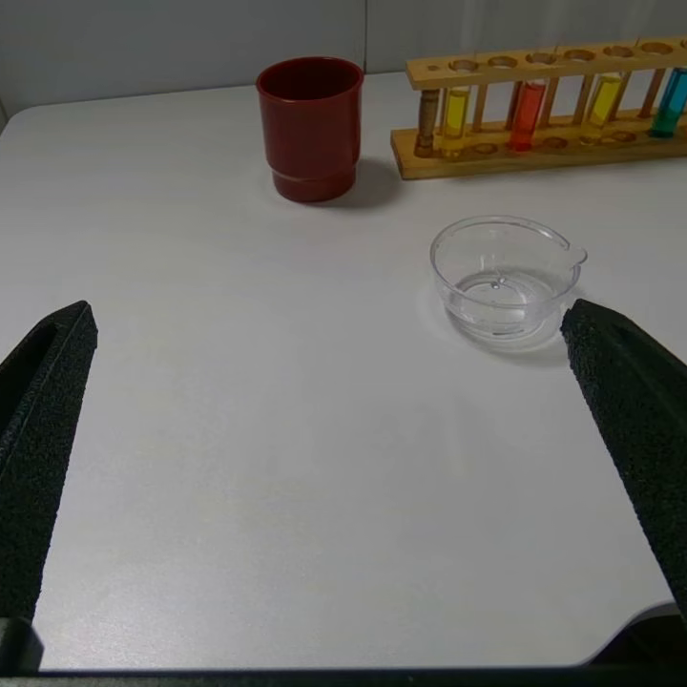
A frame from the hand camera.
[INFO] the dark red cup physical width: 0.073 meters.
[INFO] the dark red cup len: 0.114 meters.
